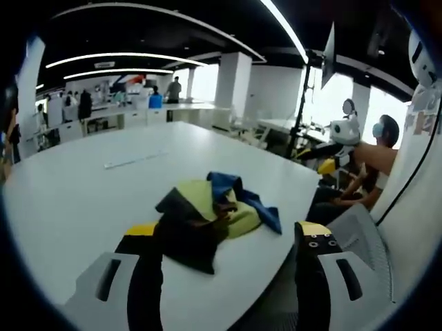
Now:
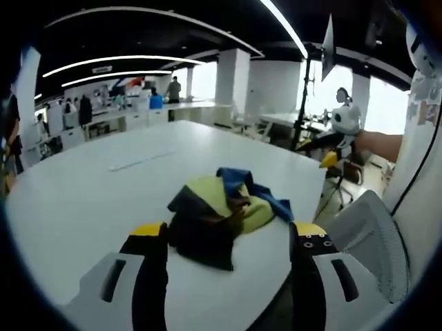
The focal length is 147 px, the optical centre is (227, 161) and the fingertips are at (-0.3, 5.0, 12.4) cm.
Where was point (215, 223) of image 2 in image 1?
[200, 226]
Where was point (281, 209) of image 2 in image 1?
[268, 217]
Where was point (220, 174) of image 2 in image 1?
[210, 178]
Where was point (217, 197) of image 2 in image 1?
[204, 201]
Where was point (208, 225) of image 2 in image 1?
[194, 228]
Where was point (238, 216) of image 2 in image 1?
[223, 221]
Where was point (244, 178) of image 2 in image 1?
[232, 183]
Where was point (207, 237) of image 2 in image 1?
[192, 240]
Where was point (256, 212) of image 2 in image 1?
[242, 218]
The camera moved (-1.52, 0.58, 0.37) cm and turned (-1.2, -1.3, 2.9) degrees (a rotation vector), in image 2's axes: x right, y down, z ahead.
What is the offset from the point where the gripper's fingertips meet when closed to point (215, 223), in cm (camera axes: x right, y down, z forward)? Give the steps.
In image 1: (200, 226)
Lens distortion: small
Without the rotation = (200, 226) rotated by (1.2, 1.3, -2.9) degrees = (207, 223)
Disparity in x = 207 - 215 = -8 px, too small to triangulate
Depth ≈ 23.0 cm
Right of the camera ≈ -1.9 cm
Down from the camera ≈ 10.3 cm
Offset = (right, down, depth) - fingertips = (-1.9, 10.3, 23.0) - (-0.3, 5.0, 12.4) = (-1.6, 5.3, 10.6) cm
Between the fingers? no
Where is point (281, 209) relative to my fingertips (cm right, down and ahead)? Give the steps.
In image 1: (268, 217)
Lens distortion: small
Without the rotation = (268, 217) rotated by (1.2, 1.3, -2.9) degrees = (274, 212)
Disparity in x = 274 - 281 = -7 px, too small to triangulate
Depth ≈ 30.6 cm
Right of the camera ≈ 12.4 cm
Down from the camera ≈ 11.0 cm
Offset = (right, down, depth) - fingertips = (12.4, 11.0, 30.6) - (-0.3, 5.0, 12.4) = (12.7, 6.0, 18.2) cm
Between the fingers? no
